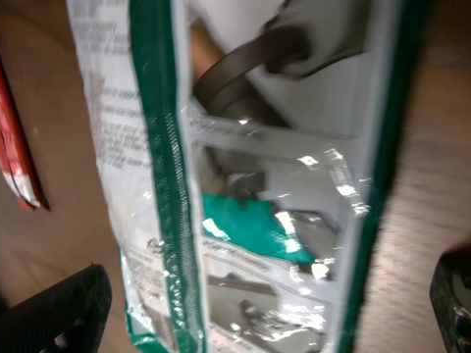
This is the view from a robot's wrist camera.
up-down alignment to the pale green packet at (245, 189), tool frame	Up by 23 mm
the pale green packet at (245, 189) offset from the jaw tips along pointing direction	22 mm
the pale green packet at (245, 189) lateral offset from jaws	Left by 7 mm
